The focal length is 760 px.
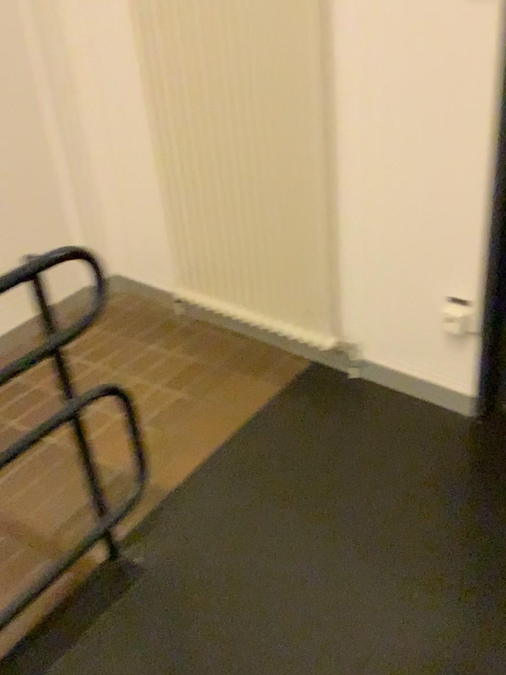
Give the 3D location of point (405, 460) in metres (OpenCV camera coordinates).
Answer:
(0.46, 0.37, 2.29)

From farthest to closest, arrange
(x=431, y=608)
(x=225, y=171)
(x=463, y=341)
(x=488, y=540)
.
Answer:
(x=225, y=171) > (x=463, y=341) > (x=488, y=540) > (x=431, y=608)

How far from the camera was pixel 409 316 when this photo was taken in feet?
7.99

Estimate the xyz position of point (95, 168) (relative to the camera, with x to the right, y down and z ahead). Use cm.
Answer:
(-65, -70, 319)

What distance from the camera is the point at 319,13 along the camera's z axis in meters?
2.15

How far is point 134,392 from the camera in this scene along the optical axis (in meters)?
2.72

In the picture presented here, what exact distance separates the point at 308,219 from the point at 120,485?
1017mm

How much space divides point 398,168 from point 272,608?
1.26 meters

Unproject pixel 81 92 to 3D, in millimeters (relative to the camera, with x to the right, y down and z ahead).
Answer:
(-665, -946, 2985)

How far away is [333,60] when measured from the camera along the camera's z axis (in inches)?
86.2

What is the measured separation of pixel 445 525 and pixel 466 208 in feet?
2.86

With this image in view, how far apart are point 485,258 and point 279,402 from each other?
85 centimetres

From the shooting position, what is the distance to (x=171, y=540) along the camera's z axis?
2099 millimetres

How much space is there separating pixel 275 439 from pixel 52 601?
83 cm

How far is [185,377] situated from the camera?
2793 mm

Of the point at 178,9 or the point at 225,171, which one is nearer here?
the point at 178,9

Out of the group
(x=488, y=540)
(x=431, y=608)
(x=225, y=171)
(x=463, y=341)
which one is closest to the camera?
(x=431, y=608)

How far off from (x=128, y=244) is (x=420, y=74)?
1631mm

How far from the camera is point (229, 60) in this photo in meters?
2.36

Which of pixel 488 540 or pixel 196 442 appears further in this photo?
pixel 196 442

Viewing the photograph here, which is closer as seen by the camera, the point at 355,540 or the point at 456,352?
the point at 355,540

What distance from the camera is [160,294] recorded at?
332 centimetres

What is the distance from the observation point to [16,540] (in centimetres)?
232
